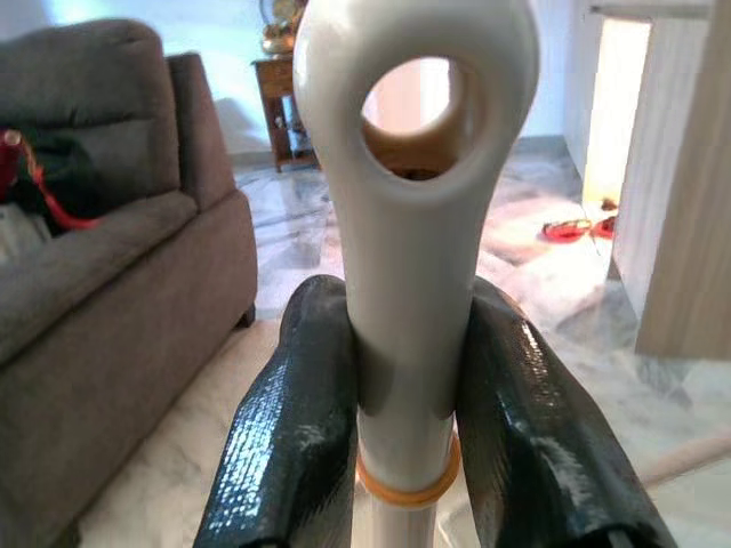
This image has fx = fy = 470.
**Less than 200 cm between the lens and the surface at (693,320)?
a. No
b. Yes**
b

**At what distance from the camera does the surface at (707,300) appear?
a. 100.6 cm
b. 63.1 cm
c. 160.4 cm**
a

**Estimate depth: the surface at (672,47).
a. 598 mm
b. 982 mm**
b

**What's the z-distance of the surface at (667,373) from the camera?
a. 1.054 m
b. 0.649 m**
a

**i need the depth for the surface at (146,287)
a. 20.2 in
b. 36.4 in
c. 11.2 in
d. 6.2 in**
b

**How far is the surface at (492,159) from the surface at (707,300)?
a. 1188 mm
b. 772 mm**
a

